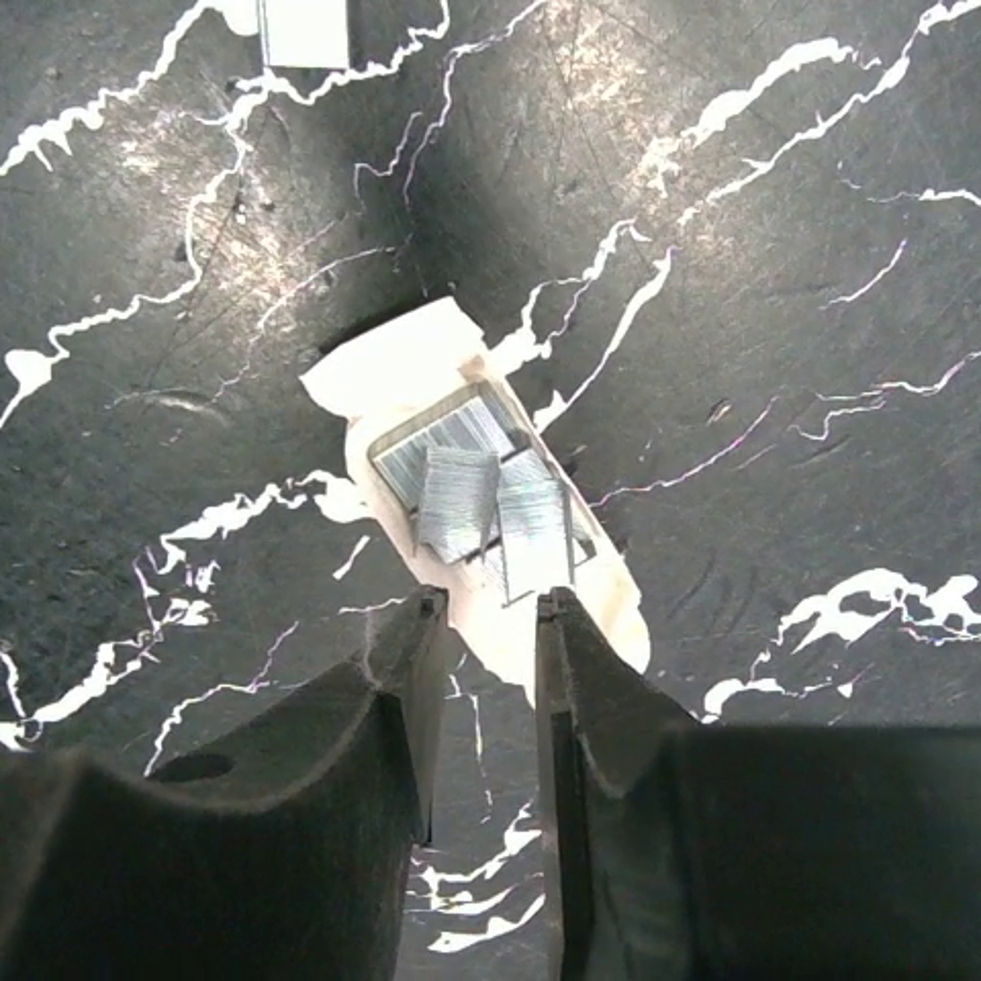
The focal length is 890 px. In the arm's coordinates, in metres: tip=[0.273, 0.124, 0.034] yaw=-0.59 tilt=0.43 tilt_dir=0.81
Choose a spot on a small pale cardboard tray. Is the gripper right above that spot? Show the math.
Small pale cardboard tray: at (411, 358)
Spot straight below the gripper: (483, 575)
Error right in the picture ≈ -0.011 m
Error up in the picture ≈ 0.038 m
Picture right, in the arm's axes = (cos(yaw), sin(yaw)) = (cos(-0.59), sin(-0.59)) = (0.831, -0.556)
Picture up, in the arm's axes = (-sin(yaw), cos(yaw)) = (0.556, 0.831)
Move = error right × picture right + error up × picture up = -0.011 × (0.831, -0.556) + 0.038 × (0.556, 0.831) = (0.012, 0.038) m
Target = tip + move = (0.273, 0.124) + (0.012, 0.038) = (0.285, 0.162) m
Distance to move = √(0.012² + 0.038²) = 0.040 m
Lined up (within 0.02 m)? 0.040 ≥ 0.02, so no
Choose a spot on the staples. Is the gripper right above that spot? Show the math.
Staples: at (483, 497)
Spot straight below the gripper: (483, 575)
Error right in the picture ≈ 0.000 m
Error up in the picture ≈ 0.014 m
Picture right, in the arm's axes = (cos(yaw), sin(yaw)) = (cos(-0.59), sin(-0.59)) = (0.831, -0.556)
Picture up, in the arm's axes = (-sin(yaw), cos(yaw)) = (0.556, 0.831)
Move = error right × picture right + error up × picture up = 0.000 × (0.831, -0.556) + 0.014 × (0.556, 0.831) = (0.008, 0.012) m
Target = tip + move = (0.273, 0.124) + (0.008, 0.012) = (0.281, 0.136) m
Distance to move = √(0.008² + 0.012²) = 0.014 m
Lined up (within 0.02 m)? 0.014 < 0.02, so yes
